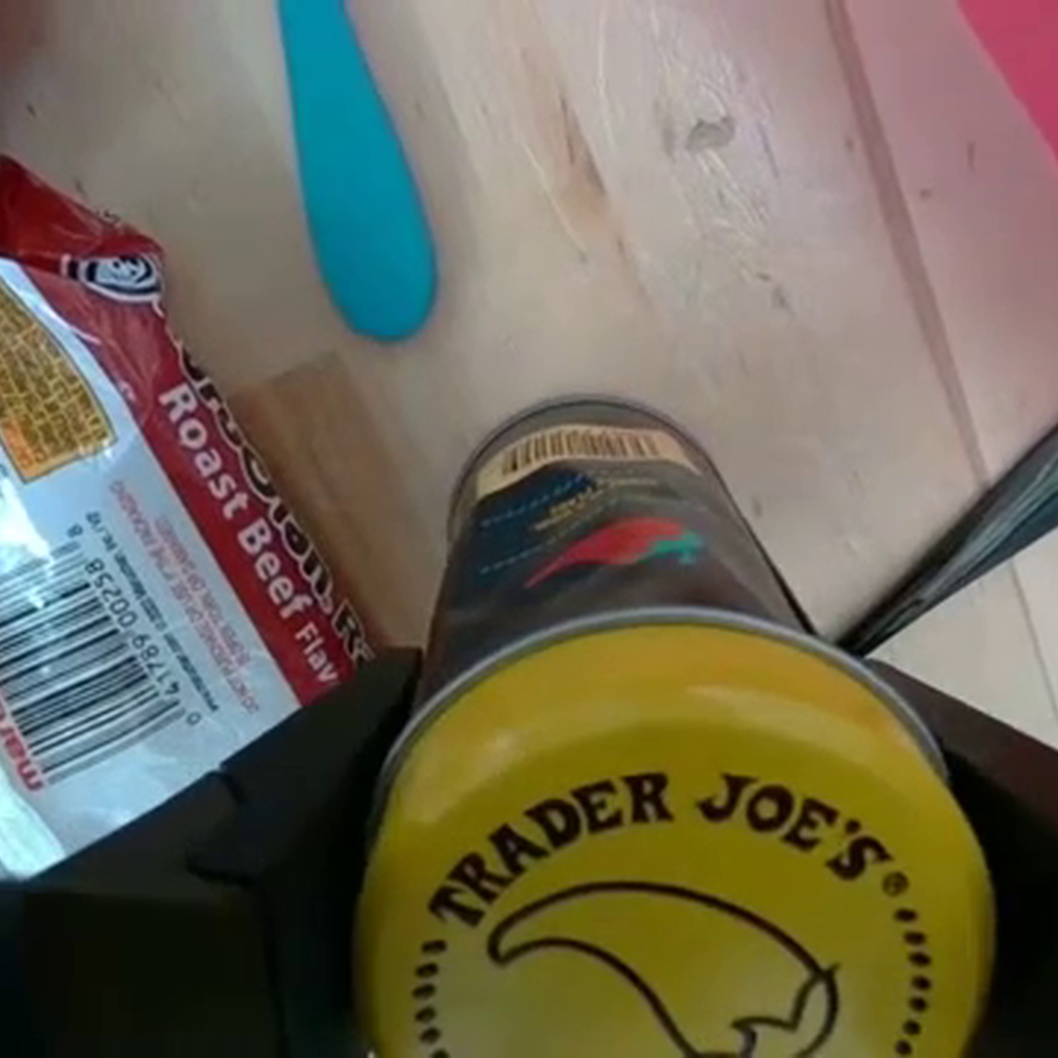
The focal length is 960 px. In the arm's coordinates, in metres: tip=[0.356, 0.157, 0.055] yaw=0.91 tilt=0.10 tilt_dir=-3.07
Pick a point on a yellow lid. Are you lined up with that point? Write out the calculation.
Yellow lid: pixel (677, 877)
Spot straight below the gripper: (638, 698)
Offset right in the image ≈ 0.002 m
Offset up in the image ≈ 0.008 m (measured parallel to the ground, though from here the point appears below the landing spot)
Image right, in the arm's axes = (cos(yaw), sin(yaw)) = (cos(0.91), sin(0.91)) = (0.614, 0.790)
Image up, in the arm's axes = (-sin(yaw), cos(yaw)) = (-0.790, 0.614)
Move = offset right * image right + offset up * image up = 0.002 * (0.614, 0.790) + 0.008 * (-0.790, 0.614) = (-0.005, 0.006) m
New position = tip + move = (0.356, 0.157) + (-0.005, 0.006) = (0.351, 0.163) m
Distance to move = sqrt((-0.005)^2 + 0.006^2) = 0.008 m
Lined up (within 0.02 m)? 0.008 < 0.02, so yes
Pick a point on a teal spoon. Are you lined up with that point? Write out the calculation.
Teal spoon: pixel (371, 233)
Spot straight below the gripper: (638, 698)
Offset right in the image ≈ -0.043 m
Offset up in the image ≈ 0.052 m
Image right, in the arm's axes = (cos(yaw), sin(yaw)) = (cos(0.91), sin(0.91)) = (0.614, 0.790)
Image up, in the arm's axes = (-sin(yaw), cos(yaw)) = (-0.790, 0.614)
Move = offset right * image right + offset up * image up = -0.043 * (0.614, 0.790) + 0.052 * (-0.790, 0.614) = (-0.067, -0.002) m
New position = tip + move = (0.356, 0.157) + (-0.067, -0.002) = (0.289, 0.155) m
Distance to move = sqrt((-0.067)^2 + (-0.002)^2) = 0.067 m
Lined up (within 0.02 m)? 0.067 >= 0.02, so no
